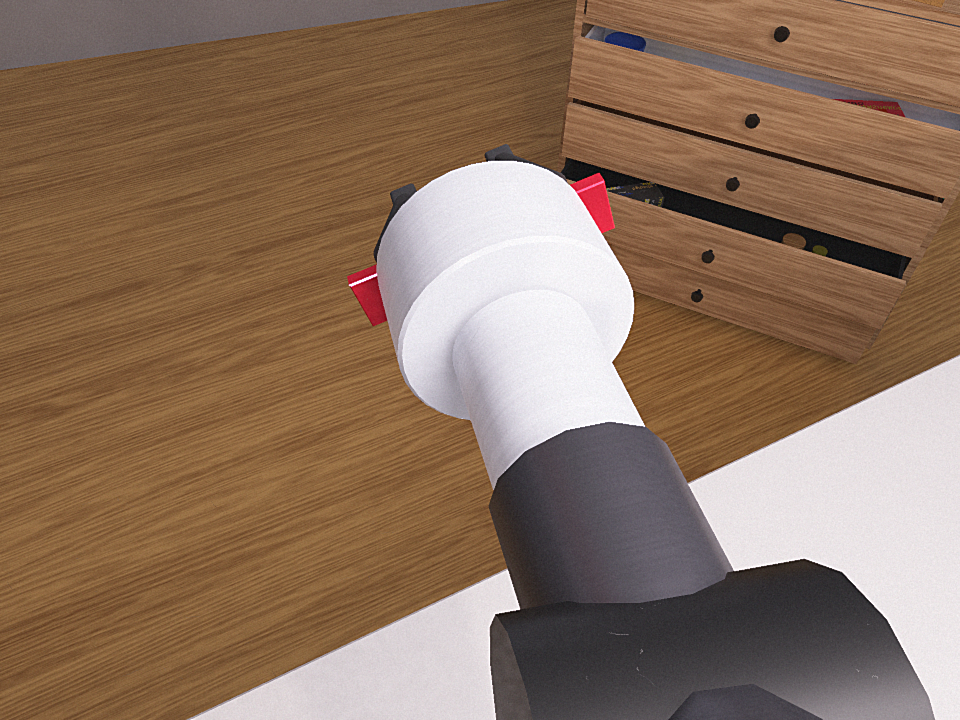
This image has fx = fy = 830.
As far as I can tell, the point at (563, 480) is 0.196 m from the camera.
Between the point at (219, 480) and the point at (769, 665), the nearer to the camera turns out to be the point at (769, 665).
The distance between the lens and the point at (23, 592) is 1.458 m.
